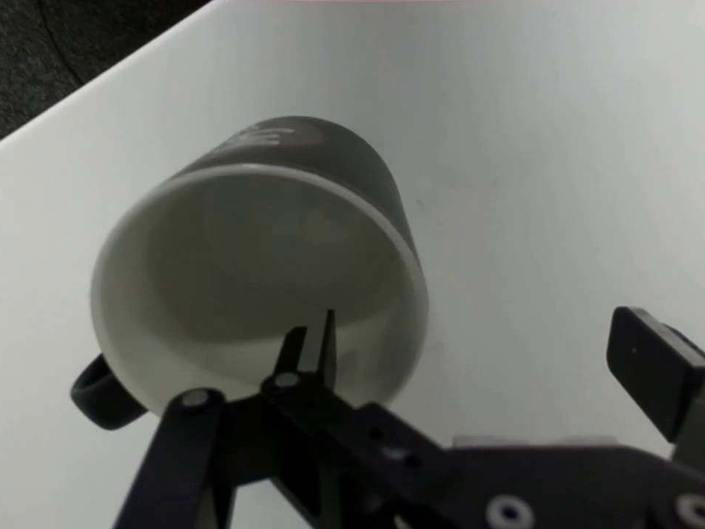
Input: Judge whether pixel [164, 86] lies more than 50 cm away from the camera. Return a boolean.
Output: false
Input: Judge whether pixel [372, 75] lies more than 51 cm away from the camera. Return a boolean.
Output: false
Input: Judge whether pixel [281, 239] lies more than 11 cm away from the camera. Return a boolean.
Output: true
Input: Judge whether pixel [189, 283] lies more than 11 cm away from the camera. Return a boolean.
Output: true
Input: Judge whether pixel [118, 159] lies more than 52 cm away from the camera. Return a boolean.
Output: false
